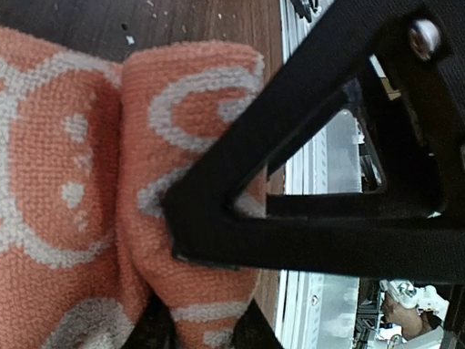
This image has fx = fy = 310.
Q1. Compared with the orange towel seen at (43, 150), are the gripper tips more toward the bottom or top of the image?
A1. The gripper tips are nearer the bottom of the image than the orange towel seen at (43, 150).

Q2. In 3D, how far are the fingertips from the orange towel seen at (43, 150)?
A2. My estimate: 2.8 in.

